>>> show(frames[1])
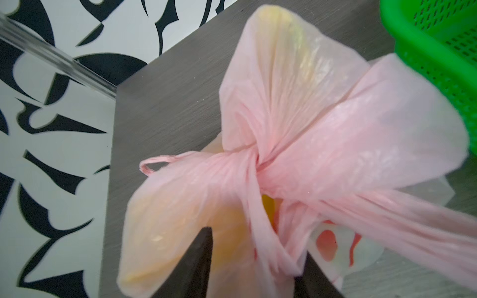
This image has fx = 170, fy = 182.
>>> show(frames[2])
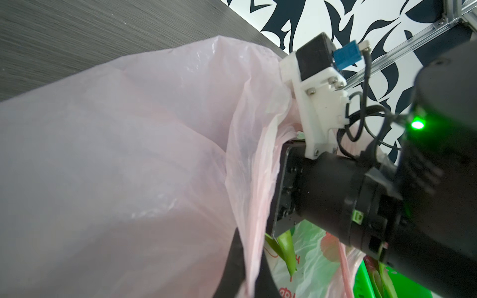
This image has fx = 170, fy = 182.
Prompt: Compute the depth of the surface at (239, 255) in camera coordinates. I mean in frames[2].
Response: about 2.7 inches

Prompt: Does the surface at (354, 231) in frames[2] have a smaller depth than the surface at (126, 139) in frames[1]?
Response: yep

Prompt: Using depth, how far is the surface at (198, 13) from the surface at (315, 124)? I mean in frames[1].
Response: about 21.1 inches

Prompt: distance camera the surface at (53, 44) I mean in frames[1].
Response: about 17.2 inches

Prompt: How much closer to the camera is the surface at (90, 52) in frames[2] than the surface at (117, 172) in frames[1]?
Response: 8.2 inches

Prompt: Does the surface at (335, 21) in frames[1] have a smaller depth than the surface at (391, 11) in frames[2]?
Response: yep

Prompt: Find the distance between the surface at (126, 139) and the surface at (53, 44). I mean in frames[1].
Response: about 12.0 inches

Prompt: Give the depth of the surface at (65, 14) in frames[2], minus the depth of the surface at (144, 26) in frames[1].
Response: -10.8 inches

